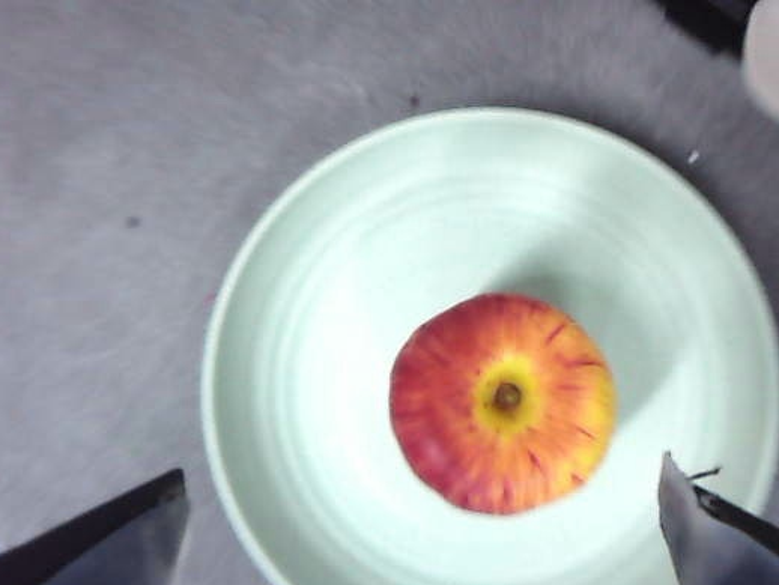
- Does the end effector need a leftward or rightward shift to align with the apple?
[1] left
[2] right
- [2] right
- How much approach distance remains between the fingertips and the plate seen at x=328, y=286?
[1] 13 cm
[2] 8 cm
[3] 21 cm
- [1] 13 cm
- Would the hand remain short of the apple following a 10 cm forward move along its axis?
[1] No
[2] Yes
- [1] No
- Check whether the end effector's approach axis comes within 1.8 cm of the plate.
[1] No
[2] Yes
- [1] No
